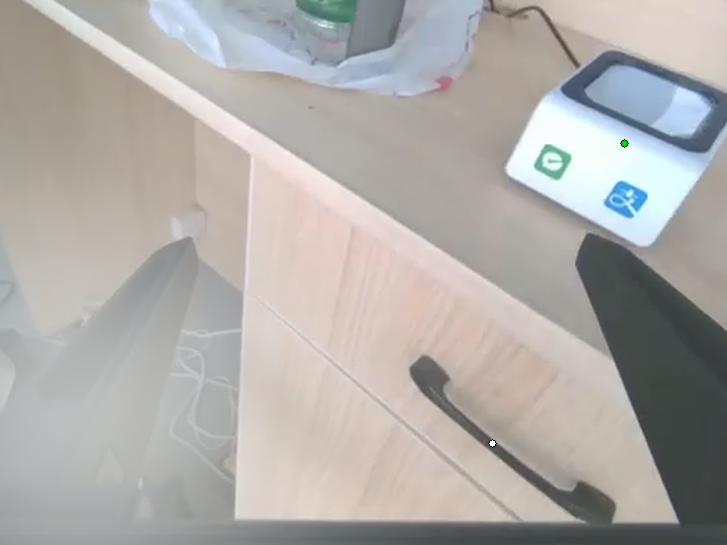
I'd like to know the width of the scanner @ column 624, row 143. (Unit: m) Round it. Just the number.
0.09
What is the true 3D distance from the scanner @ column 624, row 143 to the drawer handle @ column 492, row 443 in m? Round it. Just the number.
0.19
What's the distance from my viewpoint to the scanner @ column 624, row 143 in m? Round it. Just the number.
0.27
